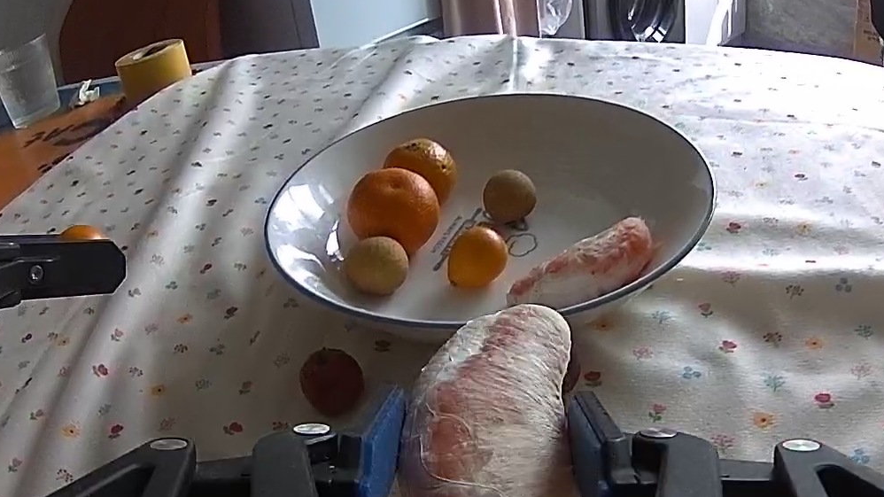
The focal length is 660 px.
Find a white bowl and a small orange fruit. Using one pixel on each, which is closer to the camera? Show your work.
White bowl: at (656, 136), depth: about 33.3 cm
Small orange fruit: at (477, 255), depth: about 28.6 cm
Comparison: 28.6 < 33.3
Closer: small orange fruit
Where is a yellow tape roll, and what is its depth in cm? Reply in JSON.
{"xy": [152, 66], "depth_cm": 60.7}
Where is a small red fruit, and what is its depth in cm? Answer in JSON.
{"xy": [330, 381], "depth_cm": 24.1}
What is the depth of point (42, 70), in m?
0.664
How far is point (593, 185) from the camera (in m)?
0.344
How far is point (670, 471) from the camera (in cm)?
8.3
